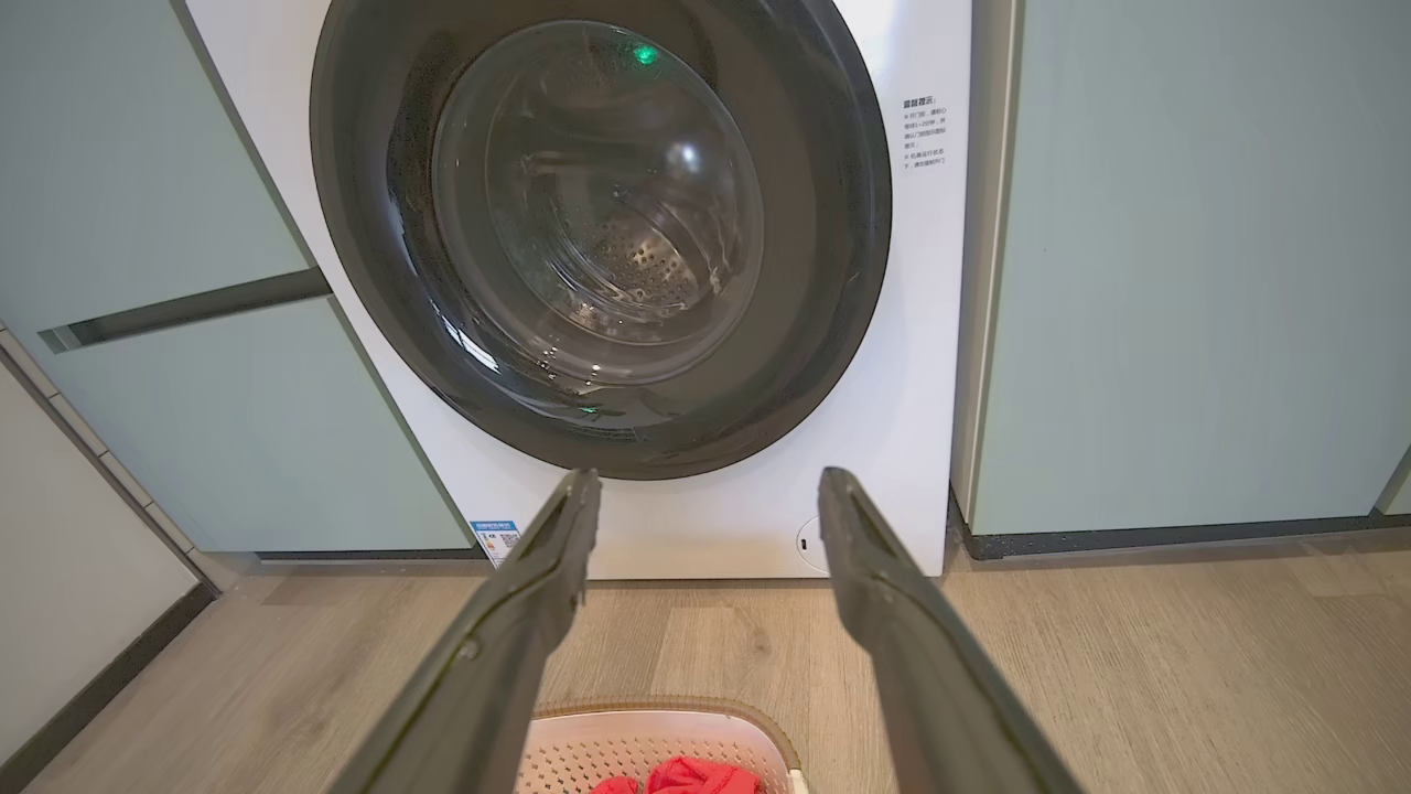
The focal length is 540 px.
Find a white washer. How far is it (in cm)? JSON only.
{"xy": [752, 58], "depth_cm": 37.7}
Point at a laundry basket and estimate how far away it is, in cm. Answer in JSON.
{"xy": [595, 740], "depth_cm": 48.7}
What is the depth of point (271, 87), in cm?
45.9
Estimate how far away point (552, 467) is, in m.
0.64
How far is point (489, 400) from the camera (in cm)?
58.3
